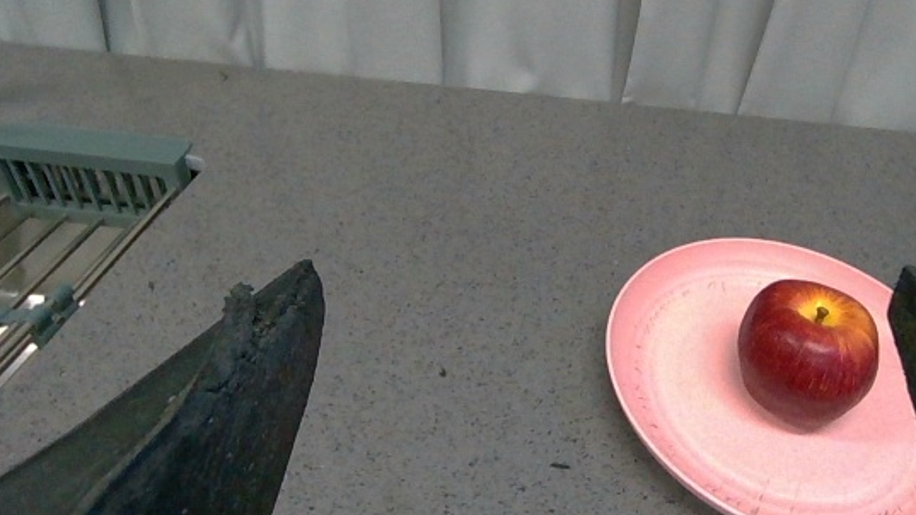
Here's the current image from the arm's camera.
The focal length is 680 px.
[request] If a spotlight crossed the photo starting at the right edge, would it light the apple after or before lighting the centre?
[reply] before
[request] Nudging the apple sideways with fingers on its right side in the camera's view: toward the gripper or away from the gripper?
[reply] toward the gripper
